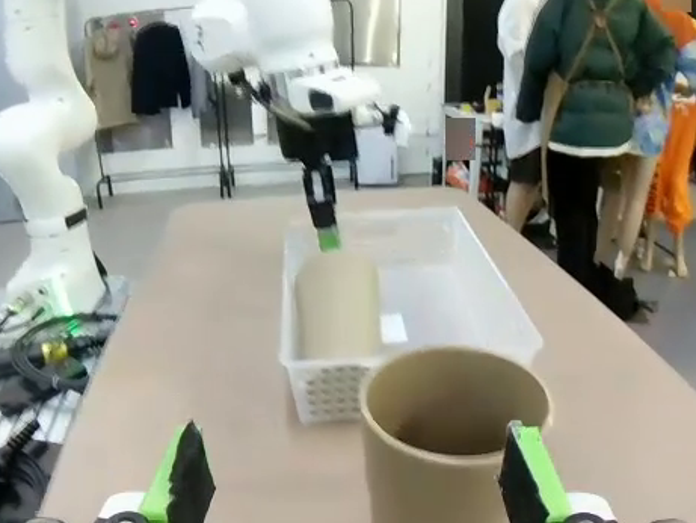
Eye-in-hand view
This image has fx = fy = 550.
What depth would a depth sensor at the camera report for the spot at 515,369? 0.25 m.
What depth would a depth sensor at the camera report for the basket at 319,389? 0.42 m.
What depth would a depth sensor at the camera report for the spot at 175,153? 3.99 m.
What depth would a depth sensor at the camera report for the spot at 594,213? 2.04 m.
